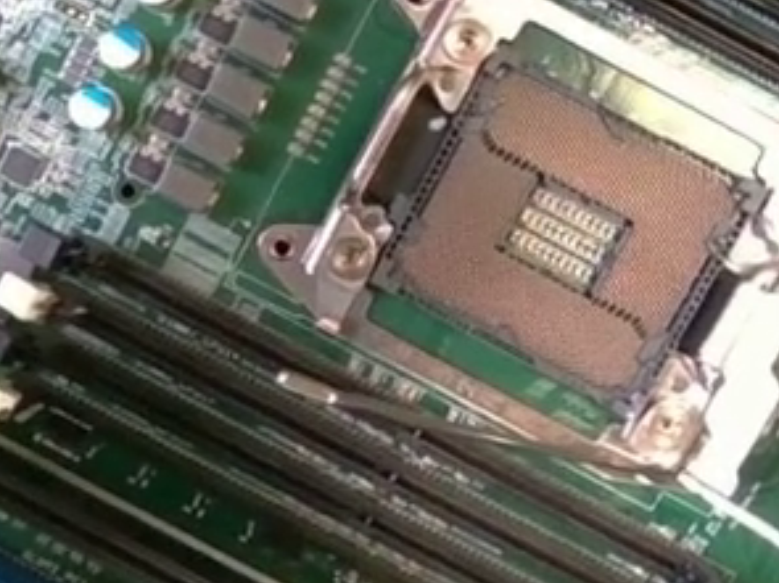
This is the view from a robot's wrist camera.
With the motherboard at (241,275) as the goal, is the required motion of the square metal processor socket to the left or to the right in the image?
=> Left.
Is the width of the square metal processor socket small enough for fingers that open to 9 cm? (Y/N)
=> Y.
